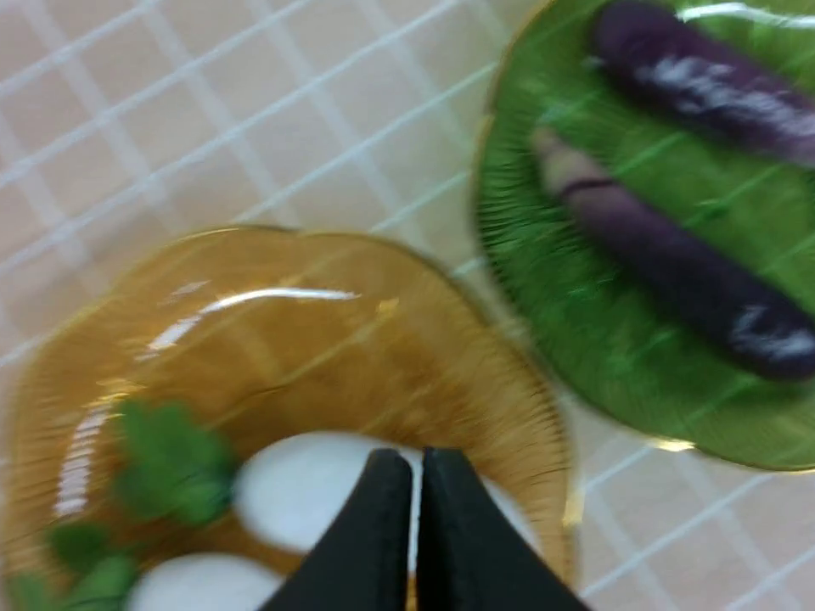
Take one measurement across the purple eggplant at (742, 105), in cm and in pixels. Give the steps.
Real size ≈ 3.6 cm
Opposite edges: (723, 138), (765, 68)
Size in the image = √((765 − 723)² + (138 − 68)²) = 82 px
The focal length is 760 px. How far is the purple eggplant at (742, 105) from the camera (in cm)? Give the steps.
Distance = focal length × real size / size in the image = 760 × 3.6 / 82 = 33.4 cm
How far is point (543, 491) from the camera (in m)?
0.34
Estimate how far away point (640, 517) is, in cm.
36.2
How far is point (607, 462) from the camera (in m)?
0.36
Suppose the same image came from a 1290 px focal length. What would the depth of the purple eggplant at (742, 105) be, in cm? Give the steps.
Distance = focal length × real size / size in the image = 1290 × 3.6 / 82 = 56.6 cm
